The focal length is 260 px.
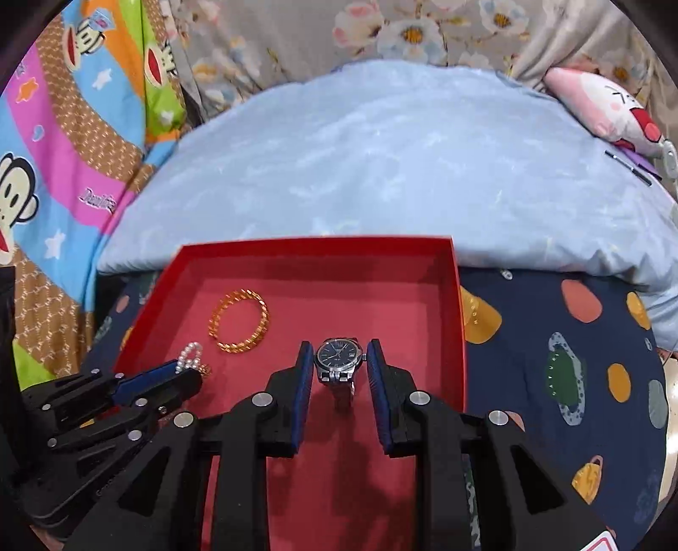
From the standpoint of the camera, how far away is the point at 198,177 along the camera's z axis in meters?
0.358

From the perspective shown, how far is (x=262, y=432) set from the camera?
0.067m

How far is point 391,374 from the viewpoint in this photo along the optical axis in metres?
0.094

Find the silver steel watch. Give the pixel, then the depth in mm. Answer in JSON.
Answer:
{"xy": [337, 359], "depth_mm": 113}

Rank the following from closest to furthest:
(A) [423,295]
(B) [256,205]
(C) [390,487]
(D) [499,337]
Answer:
(C) [390,487], (D) [499,337], (A) [423,295], (B) [256,205]

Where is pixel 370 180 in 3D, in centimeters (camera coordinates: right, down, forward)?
(3.1, -10.7, 25.1)

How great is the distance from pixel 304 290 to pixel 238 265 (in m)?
0.065

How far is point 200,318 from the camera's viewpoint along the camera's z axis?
22.3 cm

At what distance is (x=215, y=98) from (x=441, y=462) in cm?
115.4

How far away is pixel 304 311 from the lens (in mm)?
206

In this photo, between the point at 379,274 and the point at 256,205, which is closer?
the point at 379,274

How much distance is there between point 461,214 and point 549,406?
0.543 feet

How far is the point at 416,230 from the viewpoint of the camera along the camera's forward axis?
0.650 ft

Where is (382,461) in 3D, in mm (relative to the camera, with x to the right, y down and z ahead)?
(25, 104, 128)

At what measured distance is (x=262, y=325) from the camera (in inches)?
7.91

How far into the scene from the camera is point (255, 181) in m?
0.299

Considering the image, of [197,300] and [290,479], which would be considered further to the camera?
[197,300]

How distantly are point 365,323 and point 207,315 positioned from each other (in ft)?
0.484
